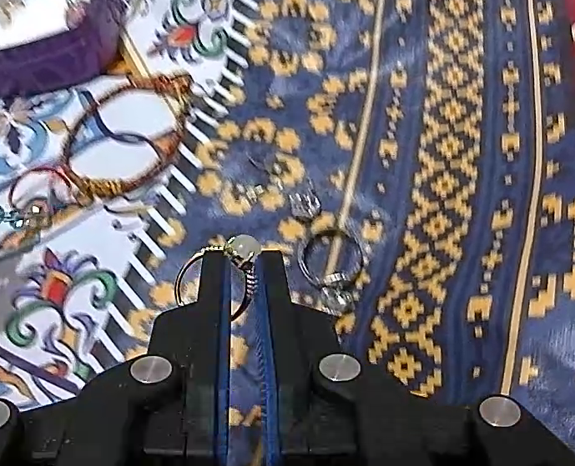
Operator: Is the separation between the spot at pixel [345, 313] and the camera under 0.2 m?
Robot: Yes.
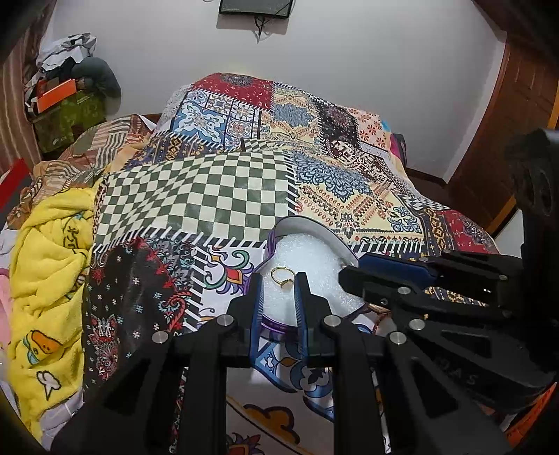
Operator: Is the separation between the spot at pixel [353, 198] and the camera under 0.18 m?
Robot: No.
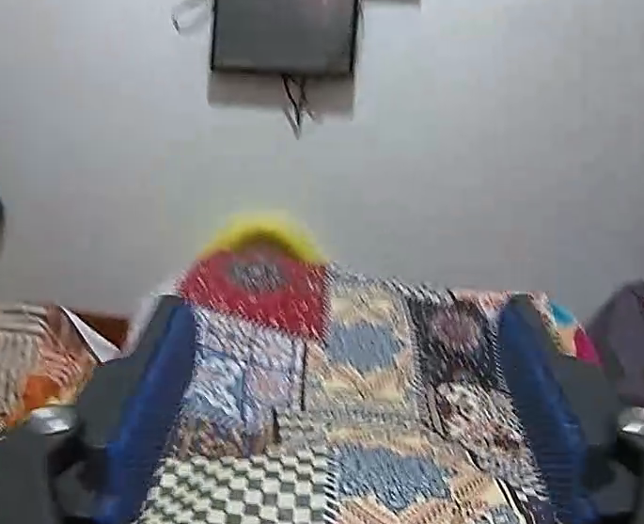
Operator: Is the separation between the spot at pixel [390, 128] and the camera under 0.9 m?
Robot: No.
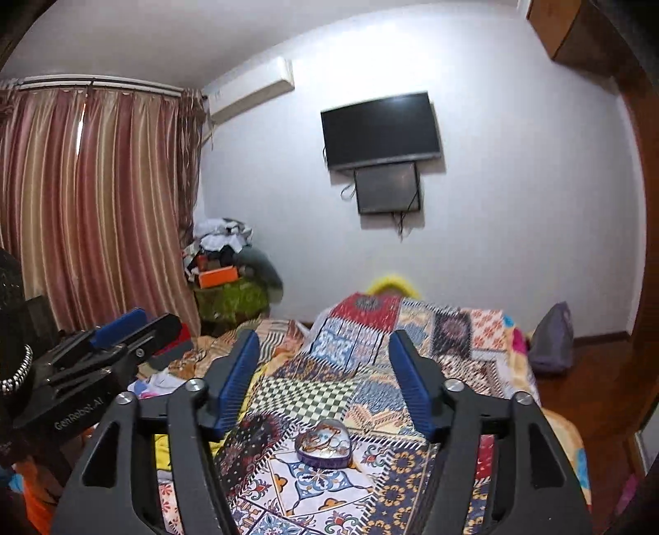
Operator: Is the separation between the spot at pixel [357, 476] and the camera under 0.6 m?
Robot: Yes.
